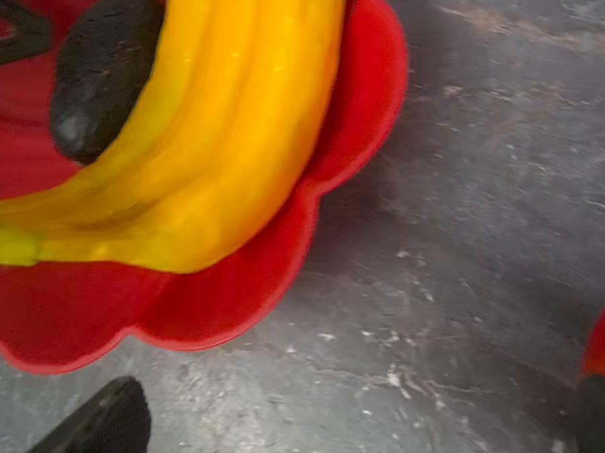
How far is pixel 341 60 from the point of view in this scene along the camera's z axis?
0.201 m

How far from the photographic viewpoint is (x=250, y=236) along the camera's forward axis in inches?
8.10

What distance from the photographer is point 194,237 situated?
0.636 feet

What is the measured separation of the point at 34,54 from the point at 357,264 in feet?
0.584

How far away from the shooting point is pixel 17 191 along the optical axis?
10.42 inches

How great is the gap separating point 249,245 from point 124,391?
0.378 ft

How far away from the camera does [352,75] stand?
0.642ft

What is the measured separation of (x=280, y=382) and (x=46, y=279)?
0.384 feet

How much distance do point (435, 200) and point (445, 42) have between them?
0.258ft

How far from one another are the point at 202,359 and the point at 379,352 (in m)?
0.086

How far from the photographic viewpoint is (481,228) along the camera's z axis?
19.4 cm

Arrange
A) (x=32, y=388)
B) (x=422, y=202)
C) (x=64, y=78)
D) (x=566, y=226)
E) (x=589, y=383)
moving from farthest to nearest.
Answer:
(x=32, y=388) > (x=64, y=78) > (x=422, y=202) > (x=566, y=226) > (x=589, y=383)

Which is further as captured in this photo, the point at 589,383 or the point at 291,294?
the point at 291,294

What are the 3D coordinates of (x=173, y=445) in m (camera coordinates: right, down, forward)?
(-0.055, 0.090, 0.231)

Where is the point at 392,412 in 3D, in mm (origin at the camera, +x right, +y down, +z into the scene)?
(38, 70, 196)

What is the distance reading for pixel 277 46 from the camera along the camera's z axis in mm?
191

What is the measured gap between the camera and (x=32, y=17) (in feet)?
0.706

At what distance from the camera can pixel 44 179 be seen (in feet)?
0.889

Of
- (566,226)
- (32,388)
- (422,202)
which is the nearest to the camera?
(566,226)

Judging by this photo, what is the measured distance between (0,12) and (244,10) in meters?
0.103

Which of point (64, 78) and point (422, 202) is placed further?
point (64, 78)

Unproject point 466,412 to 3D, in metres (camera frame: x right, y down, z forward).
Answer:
(0.066, 0.068, 0.185)

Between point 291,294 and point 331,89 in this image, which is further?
point 291,294
